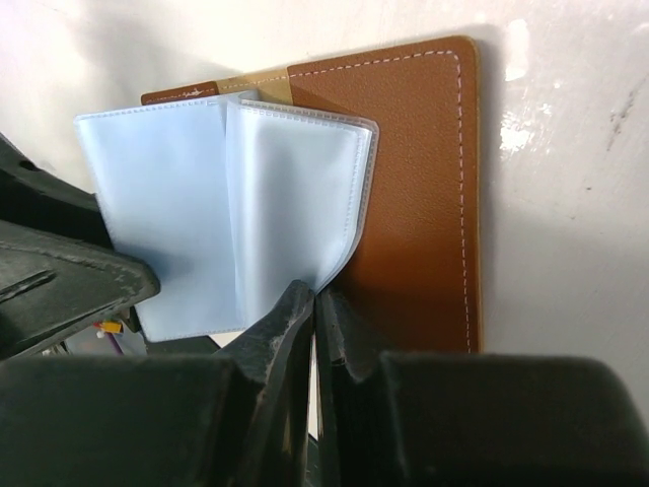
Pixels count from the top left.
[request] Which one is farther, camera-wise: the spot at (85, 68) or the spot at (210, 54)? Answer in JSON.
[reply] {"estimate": "spot at (85, 68)"}
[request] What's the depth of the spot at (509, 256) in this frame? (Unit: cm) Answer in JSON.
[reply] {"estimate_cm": 10.1}
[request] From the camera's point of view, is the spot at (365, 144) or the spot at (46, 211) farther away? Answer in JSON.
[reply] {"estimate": "spot at (46, 211)"}
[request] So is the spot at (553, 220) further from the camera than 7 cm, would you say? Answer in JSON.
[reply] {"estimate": true}
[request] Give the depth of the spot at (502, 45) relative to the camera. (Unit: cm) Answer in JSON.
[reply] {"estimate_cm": 8.4}
